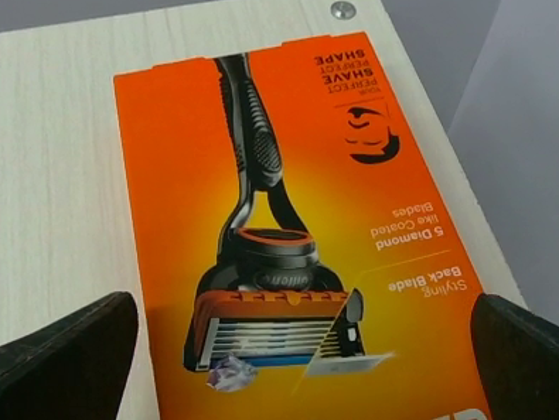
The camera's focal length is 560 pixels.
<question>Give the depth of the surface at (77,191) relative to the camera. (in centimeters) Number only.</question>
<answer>21.2</answer>
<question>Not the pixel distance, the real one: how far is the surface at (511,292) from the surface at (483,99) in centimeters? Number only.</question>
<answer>24.8</answer>
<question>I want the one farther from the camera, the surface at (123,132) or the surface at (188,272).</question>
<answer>surface at (123,132)</answer>
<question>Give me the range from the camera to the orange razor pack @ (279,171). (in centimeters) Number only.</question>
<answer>18.7</answer>
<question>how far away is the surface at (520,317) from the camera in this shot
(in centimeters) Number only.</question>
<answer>11.4</answer>
